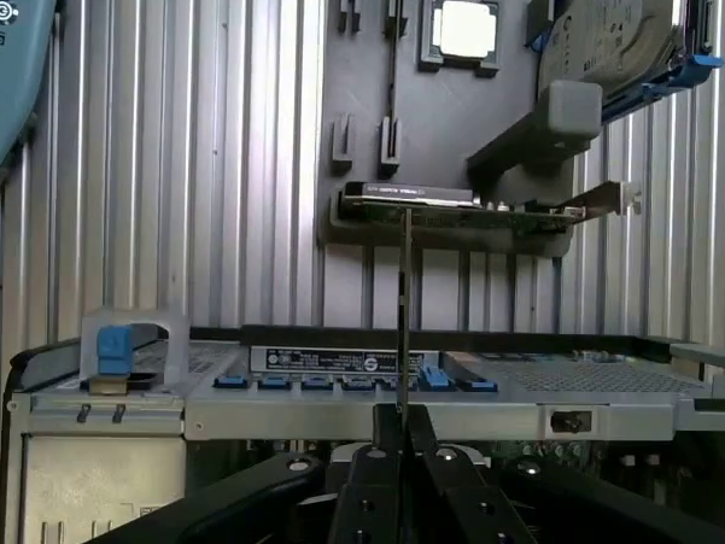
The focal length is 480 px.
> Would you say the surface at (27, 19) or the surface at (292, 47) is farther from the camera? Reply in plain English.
the surface at (292, 47)
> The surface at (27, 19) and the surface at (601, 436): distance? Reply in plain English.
It's about 42.6 cm.
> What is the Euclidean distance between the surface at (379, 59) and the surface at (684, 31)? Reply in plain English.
My estimate is 20.6 cm.
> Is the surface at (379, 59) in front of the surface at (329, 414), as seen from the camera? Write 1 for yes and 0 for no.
0
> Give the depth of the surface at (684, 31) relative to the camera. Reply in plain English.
It's 24.1 cm away.
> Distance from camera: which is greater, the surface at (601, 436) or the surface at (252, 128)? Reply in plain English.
Probably the surface at (252, 128).
